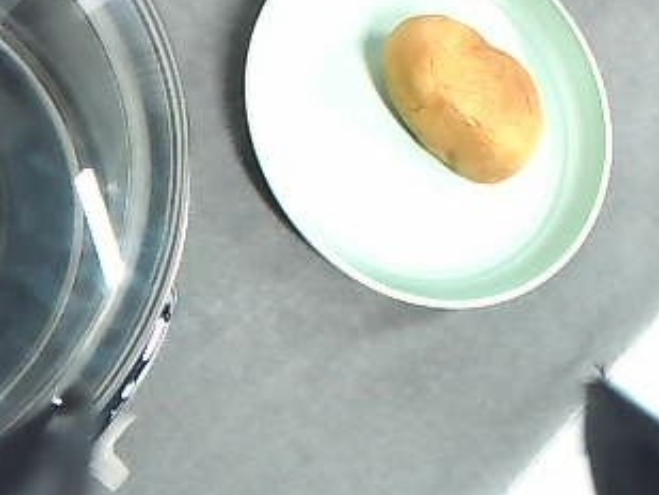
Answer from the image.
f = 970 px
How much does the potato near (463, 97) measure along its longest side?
92 millimetres
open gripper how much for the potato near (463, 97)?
62 millimetres
